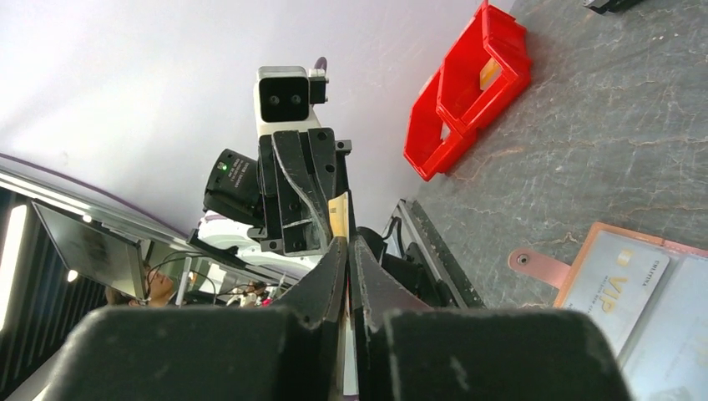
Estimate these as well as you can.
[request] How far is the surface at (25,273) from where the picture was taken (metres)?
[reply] The depth is 3.250 m.
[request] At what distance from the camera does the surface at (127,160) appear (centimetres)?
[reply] 78.4 cm, roughly.
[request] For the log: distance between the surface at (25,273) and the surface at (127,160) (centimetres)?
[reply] It comes to 357.6 cm.
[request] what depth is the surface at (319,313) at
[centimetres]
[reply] The camera is 7.2 cm from the surface at (319,313).
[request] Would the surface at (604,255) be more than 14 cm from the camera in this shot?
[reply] Yes.
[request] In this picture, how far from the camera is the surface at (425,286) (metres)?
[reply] Roughly 0.515 m from the viewpoint.
